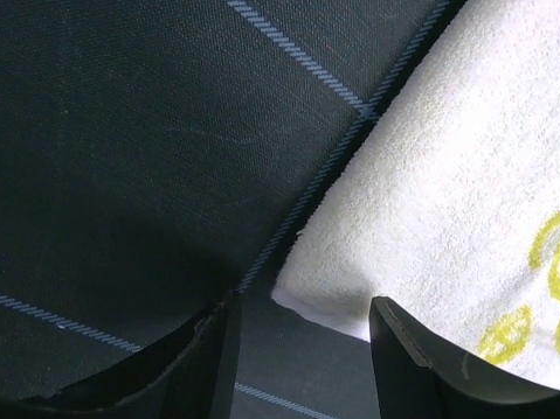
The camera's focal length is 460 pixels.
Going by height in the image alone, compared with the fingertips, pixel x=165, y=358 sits lower.
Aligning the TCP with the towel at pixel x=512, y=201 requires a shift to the right.
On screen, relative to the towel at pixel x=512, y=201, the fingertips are lower.
